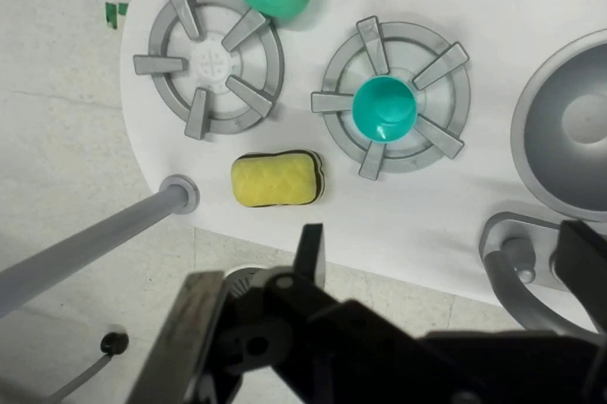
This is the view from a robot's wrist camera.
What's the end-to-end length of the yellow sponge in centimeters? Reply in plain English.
I make the yellow sponge about 9.5 centimetres.

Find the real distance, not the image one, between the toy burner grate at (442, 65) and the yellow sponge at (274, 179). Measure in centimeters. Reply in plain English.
Just about 19.4 centimetres.

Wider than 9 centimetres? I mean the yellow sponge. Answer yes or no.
No.

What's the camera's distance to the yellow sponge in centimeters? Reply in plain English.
That's 43.0 centimetres.

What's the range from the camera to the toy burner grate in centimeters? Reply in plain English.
About 38.7 centimetres from the camera.

